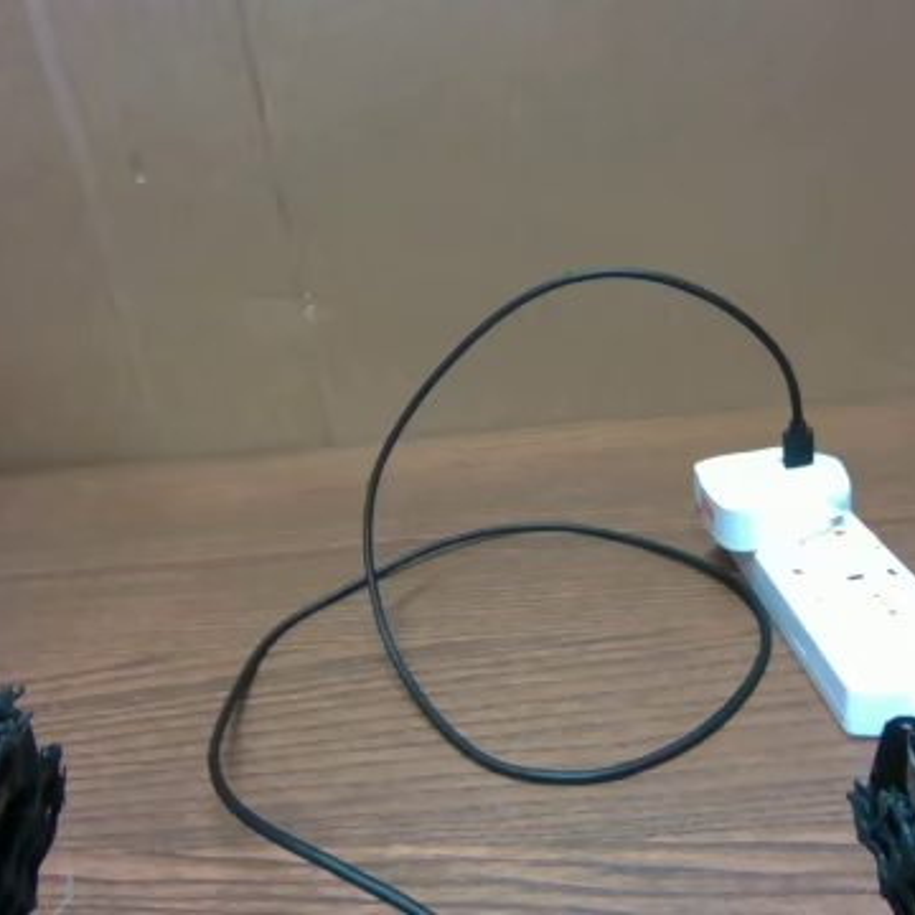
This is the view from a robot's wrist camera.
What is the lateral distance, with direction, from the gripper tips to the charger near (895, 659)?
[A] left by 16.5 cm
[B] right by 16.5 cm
[B] right by 16.5 cm
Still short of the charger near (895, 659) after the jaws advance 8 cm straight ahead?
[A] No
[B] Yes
[B] Yes
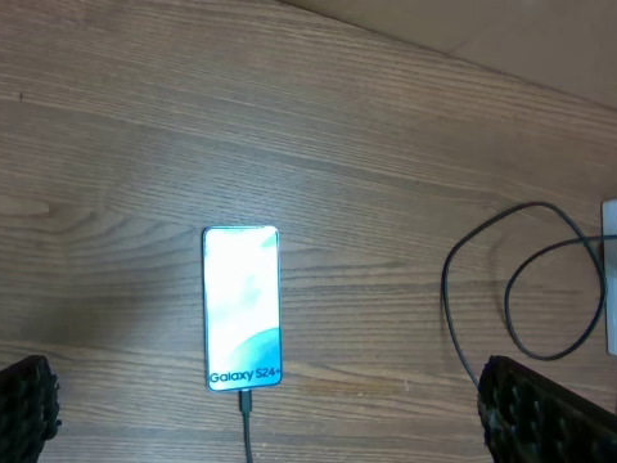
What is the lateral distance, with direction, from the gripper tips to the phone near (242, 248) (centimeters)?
Left by 1.3 cm
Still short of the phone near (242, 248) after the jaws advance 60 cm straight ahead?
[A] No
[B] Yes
[A] No
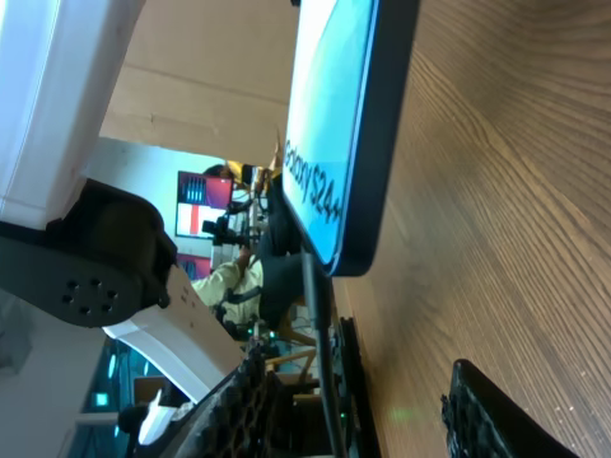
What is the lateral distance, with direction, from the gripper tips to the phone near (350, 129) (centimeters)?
Left by 0.3 cm
